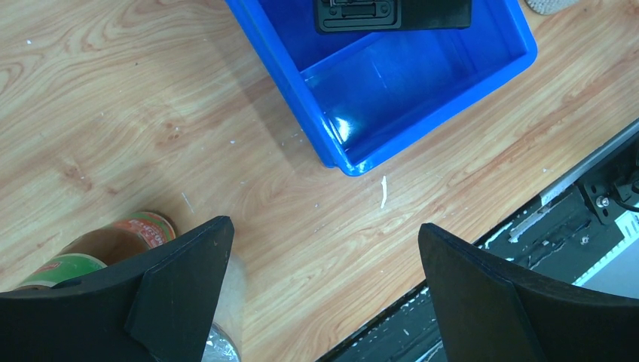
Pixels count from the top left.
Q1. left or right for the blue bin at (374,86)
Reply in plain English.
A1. The blue bin at (374,86)? right.

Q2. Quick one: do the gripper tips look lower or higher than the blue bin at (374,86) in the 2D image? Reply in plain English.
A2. In the 2D image, the gripper tips appear lower than the blue bin at (374,86).

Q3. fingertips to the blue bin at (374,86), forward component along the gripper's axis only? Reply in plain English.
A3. That'd be 20.7 cm.

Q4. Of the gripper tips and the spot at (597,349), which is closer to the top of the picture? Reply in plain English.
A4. The gripper tips are nearer the top of the picture than the spot at (597,349).

